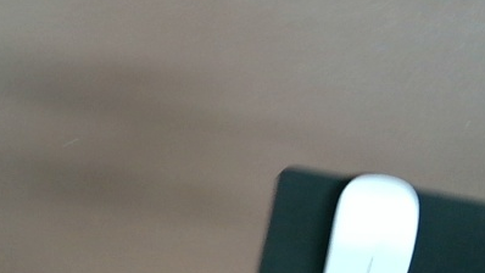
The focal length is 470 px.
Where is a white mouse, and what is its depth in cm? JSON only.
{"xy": [377, 213], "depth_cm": 33.7}
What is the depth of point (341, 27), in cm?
33.0
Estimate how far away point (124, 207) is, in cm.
37.8
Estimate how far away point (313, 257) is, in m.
0.371
